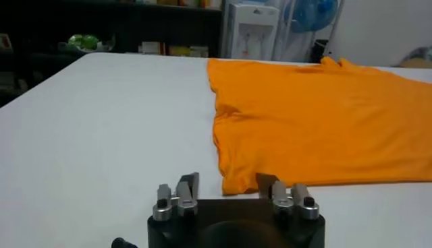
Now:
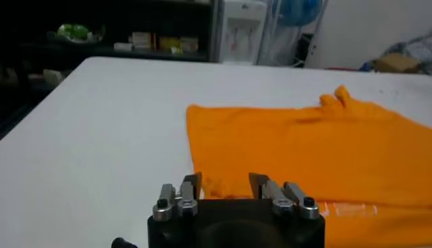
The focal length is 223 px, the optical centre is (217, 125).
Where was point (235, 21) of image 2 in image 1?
[247, 26]
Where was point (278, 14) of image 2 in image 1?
[291, 19]
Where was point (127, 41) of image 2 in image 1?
[137, 51]
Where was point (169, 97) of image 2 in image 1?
[178, 90]
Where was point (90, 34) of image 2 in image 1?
[99, 43]
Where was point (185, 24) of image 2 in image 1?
[195, 33]
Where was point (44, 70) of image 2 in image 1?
hidden
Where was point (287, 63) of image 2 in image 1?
hidden
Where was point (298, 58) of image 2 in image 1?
hidden
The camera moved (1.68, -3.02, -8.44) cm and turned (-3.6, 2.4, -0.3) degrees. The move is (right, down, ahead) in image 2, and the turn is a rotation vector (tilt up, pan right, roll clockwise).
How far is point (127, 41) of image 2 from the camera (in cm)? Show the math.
Same point in image 1: (137, 51)
Lens distortion: small
Corrected for the turn = (137, 51) rotated by (3.6, -2.4, 0.3) degrees = (125, 33)
Parallax in y = 33 - 41 = -8 px, too small to triangulate
Depth ≈ 181.9 cm
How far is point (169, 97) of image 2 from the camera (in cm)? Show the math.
Same point in image 1: (178, 90)
Lens distortion: small
Corrected for the turn = (178, 90) rotated by (3.6, -2.4, 0.3) degrees = (168, 75)
Parallax in y = 75 - 97 = -22 px
Pixels from centre = 75 - 125 = -50 px
Depth = (focal length × move down - pixels from centre × move ahead) / parallax = (223 × (-3.02) - (-50) × (-8.44)) / (-22) = (-673.46 - 422) / (-22) = -1095.46 / (-22) = 49.8 cm
